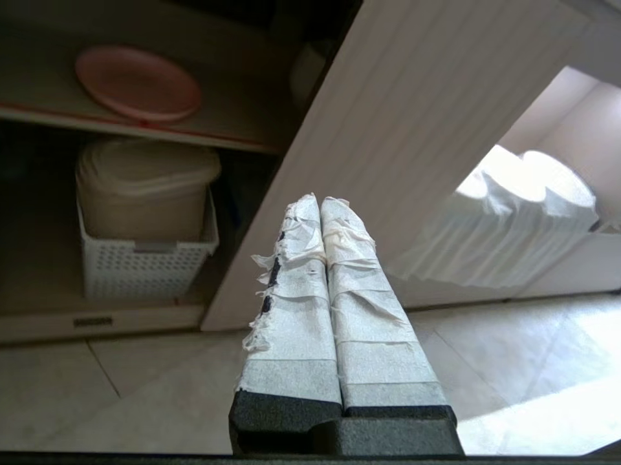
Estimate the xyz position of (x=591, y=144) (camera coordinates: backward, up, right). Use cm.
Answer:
(-141.6, 28.6, 91.5)

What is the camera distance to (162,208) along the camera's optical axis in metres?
0.752

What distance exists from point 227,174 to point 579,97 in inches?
46.69

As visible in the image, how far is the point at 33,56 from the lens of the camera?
24.50 inches

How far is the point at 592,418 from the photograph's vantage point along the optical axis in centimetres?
142.0

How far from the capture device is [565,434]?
1315mm

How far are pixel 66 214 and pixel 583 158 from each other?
1564 millimetres

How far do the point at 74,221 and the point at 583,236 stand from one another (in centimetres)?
149.4

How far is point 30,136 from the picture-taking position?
1005mm

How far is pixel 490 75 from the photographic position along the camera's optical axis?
63.9cm

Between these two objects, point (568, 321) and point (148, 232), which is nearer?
point (148, 232)

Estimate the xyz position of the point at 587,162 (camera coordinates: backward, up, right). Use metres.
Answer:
(-1.428, 0.231, 0.911)

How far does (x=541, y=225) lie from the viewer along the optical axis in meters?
1.217

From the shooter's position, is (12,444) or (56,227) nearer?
(12,444)

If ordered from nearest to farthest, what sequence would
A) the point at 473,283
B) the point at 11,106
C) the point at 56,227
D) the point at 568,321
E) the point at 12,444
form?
the point at 11,106
the point at 12,444
the point at 56,227
the point at 473,283
the point at 568,321

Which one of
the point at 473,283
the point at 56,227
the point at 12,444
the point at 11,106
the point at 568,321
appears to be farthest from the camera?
the point at 568,321

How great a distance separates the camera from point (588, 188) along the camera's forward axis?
1406mm

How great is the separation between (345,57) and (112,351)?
746mm

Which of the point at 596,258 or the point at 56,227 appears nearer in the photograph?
the point at 56,227

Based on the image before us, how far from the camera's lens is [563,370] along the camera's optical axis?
1.522m

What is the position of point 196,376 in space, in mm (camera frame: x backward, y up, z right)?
(-913, -321, -254)

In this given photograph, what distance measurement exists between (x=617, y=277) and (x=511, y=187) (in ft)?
3.844

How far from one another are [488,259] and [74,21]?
1148 millimetres
